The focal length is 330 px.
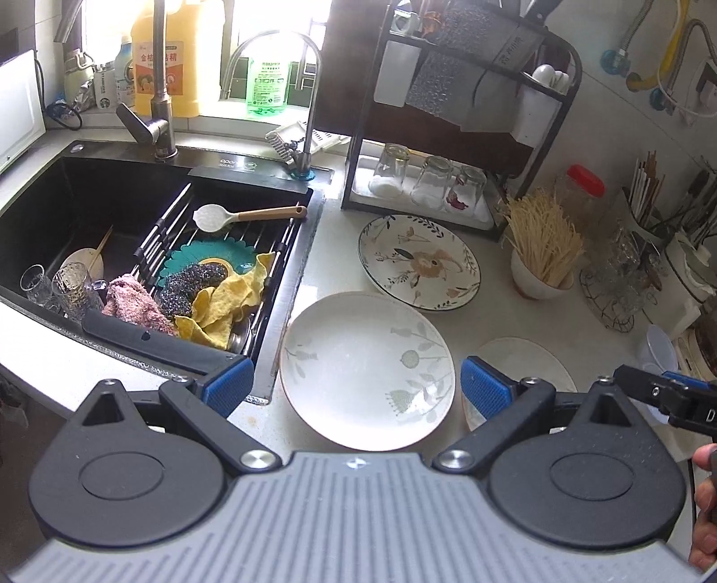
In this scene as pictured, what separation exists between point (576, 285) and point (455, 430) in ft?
1.405

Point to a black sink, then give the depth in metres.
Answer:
(112, 211), 0.628 metres

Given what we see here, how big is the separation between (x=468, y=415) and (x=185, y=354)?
321 millimetres

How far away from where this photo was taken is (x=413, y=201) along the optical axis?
0.602m

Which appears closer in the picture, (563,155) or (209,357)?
(209,357)

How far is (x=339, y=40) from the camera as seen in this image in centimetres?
41.9

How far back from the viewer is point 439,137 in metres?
0.524

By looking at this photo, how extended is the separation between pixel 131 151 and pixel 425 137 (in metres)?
0.615

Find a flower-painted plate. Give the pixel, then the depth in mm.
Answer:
(419, 263), 496 mm

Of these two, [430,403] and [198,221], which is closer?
[430,403]

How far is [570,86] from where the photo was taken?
1.185ft

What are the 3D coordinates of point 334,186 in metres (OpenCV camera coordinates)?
(-0.045, -0.173, 0.595)

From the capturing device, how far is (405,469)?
0.183ft

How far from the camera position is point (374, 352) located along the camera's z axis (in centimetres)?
38.7

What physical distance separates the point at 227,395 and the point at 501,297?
0.474 meters

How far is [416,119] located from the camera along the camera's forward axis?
50.5 centimetres

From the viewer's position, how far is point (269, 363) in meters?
0.353

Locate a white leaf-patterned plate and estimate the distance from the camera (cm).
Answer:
(368, 368), 37.3 cm

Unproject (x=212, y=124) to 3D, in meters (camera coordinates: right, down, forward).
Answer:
(-0.324, -0.346, 0.632)

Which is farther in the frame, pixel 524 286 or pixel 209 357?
pixel 524 286
